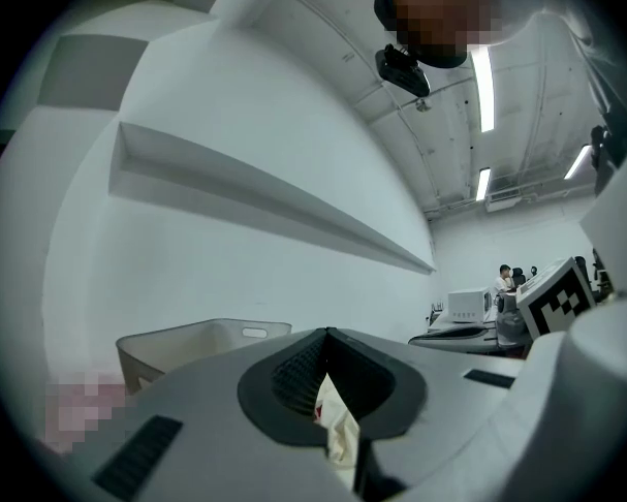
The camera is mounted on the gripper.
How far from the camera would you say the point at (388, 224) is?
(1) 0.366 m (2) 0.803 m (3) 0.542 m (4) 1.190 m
(4) 1.190 m
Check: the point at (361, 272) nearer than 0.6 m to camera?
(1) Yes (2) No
(2) No
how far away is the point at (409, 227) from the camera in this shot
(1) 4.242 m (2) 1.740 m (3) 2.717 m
(2) 1.740 m
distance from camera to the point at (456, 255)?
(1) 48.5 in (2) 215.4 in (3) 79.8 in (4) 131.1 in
(4) 131.1 in
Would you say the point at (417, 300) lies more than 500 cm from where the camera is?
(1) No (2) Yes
(1) No
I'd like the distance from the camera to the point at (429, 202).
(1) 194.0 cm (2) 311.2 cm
(2) 311.2 cm
